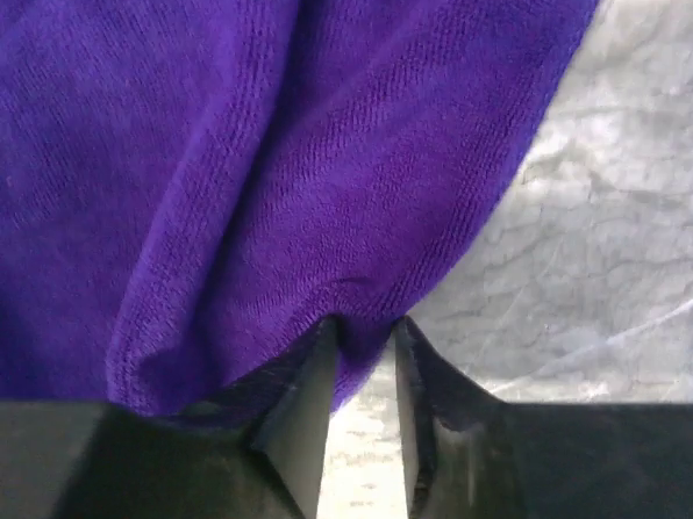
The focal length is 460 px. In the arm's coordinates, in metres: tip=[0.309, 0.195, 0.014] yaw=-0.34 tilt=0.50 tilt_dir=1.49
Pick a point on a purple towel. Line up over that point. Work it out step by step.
Purple towel: at (234, 168)
Where the gripper would land: (364, 327)
Error right in the picture ≈ -0.034 m
Error up in the picture ≈ 0.052 m
Picture right, in the arm's axes = (cos(yaw), sin(yaw)) = (cos(-0.34), sin(-0.34)) = (0.943, -0.333)
Picture up, in the arm's axes = (-sin(yaw), cos(yaw)) = (0.333, 0.943)
Move = error right * picture right + error up * picture up = -0.034 * (0.943, -0.333) + 0.052 * (0.333, 0.943) = (-0.015, 0.060) m
Goal = tip + move = (0.309, 0.195) + (-0.015, 0.060) = (0.294, 0.255) m
Length of the move = sqrt((-0.015)^2 + 0.060^2) = 0.062 m
Lined up to begin with (within 0.02 m)? 0.062 >= 0.02, so no
